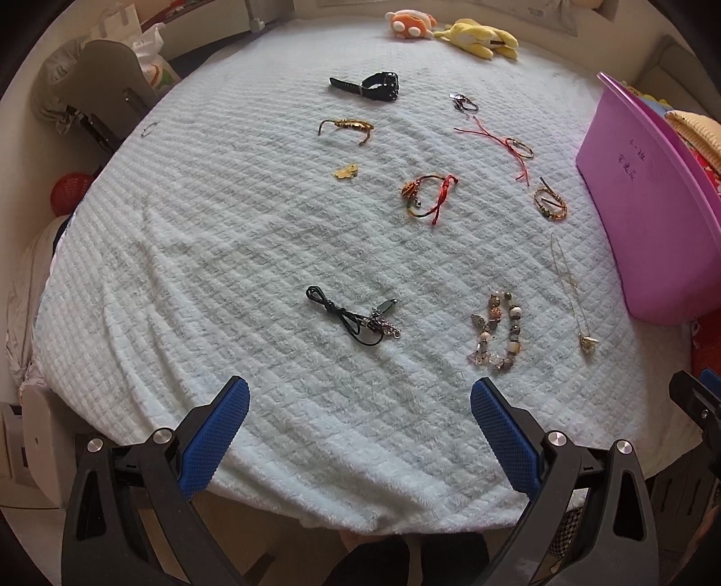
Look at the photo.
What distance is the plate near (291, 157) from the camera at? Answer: I can't see the plate here.
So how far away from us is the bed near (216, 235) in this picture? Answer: 27.7 cm
